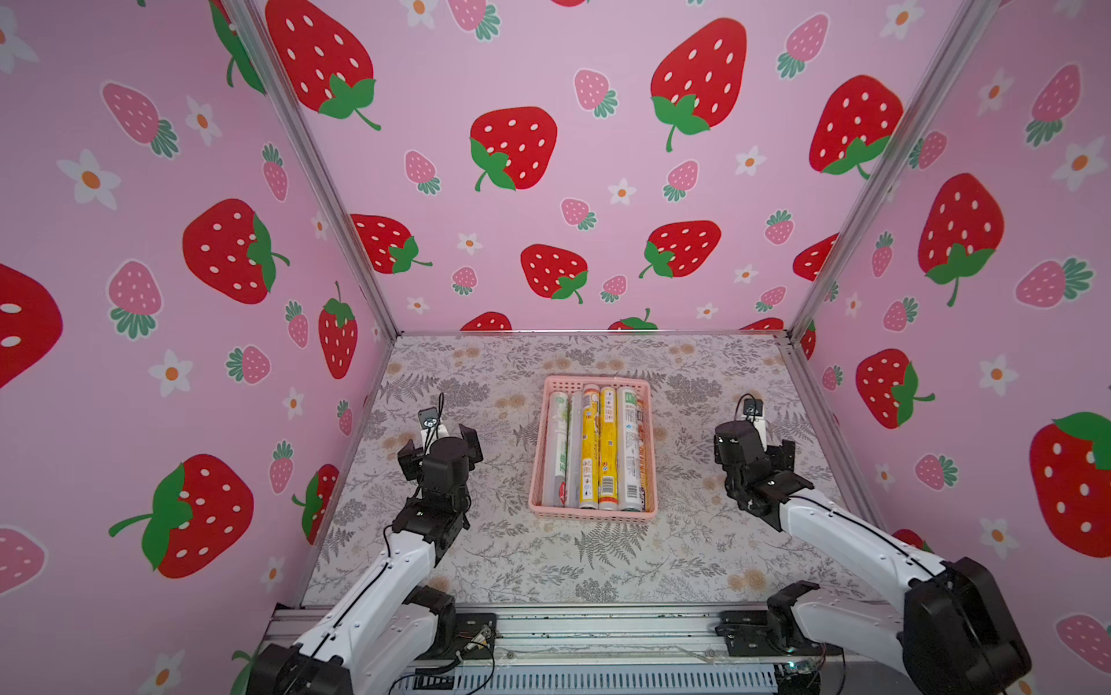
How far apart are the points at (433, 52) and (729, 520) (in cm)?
106.6
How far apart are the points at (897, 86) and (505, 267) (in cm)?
88.9
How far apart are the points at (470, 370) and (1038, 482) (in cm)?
111.1
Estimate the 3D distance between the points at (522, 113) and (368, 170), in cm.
35.4
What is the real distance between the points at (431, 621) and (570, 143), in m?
0.906
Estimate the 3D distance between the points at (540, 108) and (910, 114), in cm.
71.9
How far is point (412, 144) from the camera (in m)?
0.875
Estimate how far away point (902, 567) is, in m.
0.454
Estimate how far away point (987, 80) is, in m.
0.689
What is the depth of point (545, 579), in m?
0.820
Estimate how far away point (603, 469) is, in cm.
88.7
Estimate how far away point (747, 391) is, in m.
1.111
